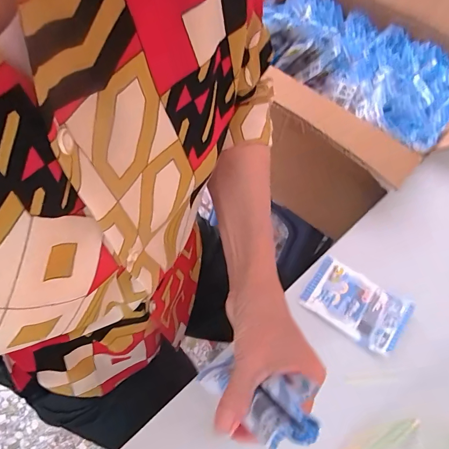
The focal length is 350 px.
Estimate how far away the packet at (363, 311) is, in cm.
38.6
